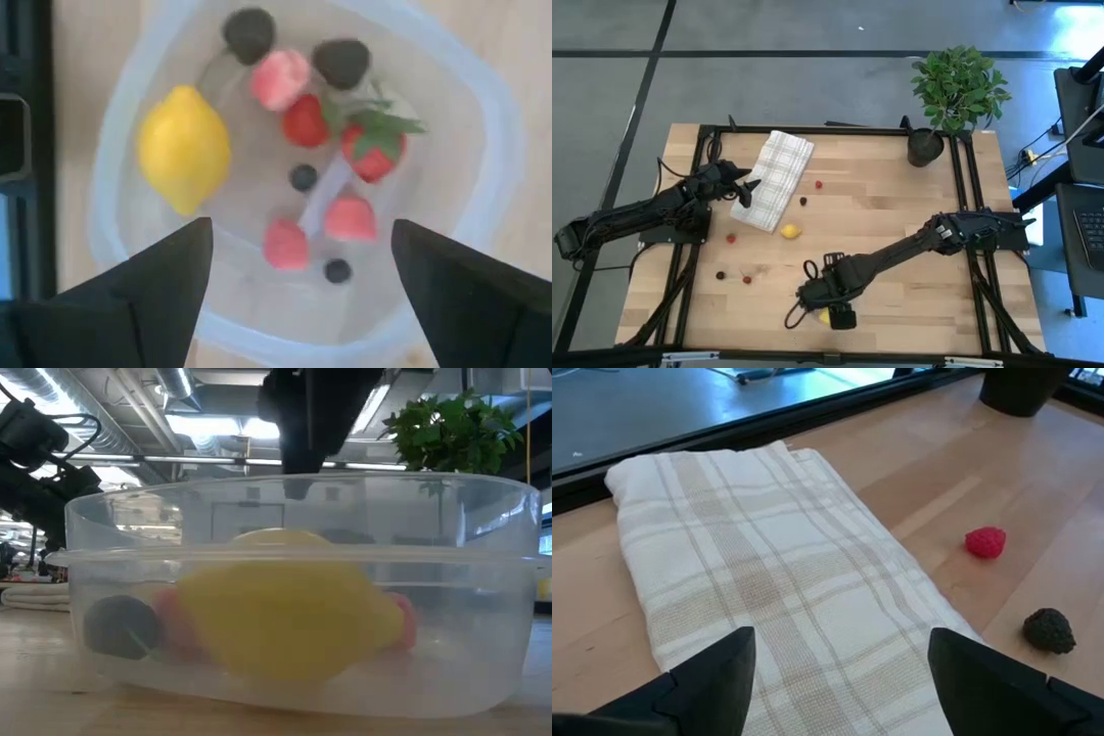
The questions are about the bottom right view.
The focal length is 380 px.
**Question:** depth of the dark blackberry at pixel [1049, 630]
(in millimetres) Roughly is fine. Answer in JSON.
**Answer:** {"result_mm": 229}

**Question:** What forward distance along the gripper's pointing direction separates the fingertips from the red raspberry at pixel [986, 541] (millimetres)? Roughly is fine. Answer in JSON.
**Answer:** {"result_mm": 176}

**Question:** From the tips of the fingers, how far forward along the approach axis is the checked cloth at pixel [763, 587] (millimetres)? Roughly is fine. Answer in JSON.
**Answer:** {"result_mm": 113}

